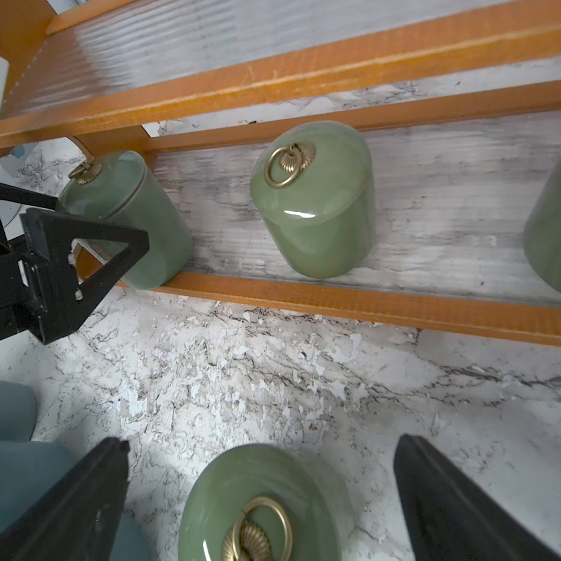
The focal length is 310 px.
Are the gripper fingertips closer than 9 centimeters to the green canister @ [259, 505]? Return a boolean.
True
